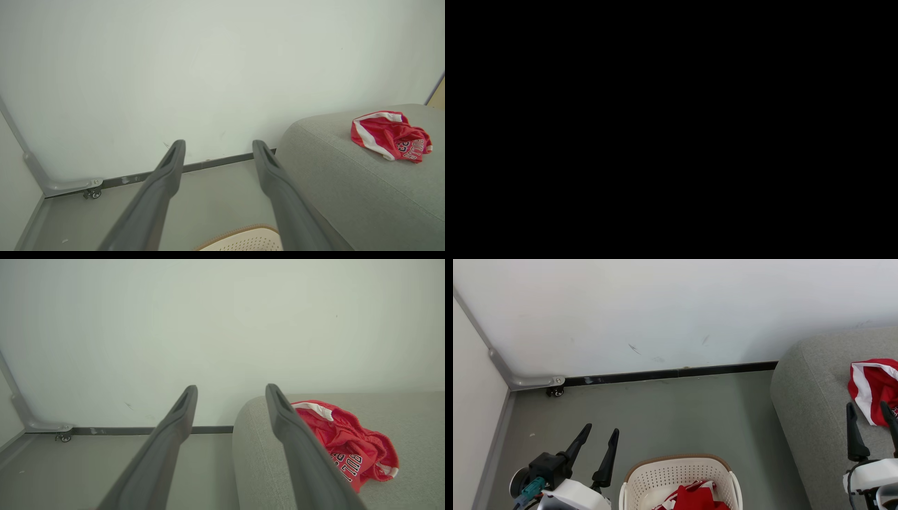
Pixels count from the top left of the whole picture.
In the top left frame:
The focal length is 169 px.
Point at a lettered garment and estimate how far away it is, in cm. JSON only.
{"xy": [391, 136], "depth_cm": 45.8}
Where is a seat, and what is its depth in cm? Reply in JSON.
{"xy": [347, 195], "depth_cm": 48.2}
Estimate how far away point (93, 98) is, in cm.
58.2
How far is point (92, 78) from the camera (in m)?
0.55
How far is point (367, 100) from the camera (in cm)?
107.6
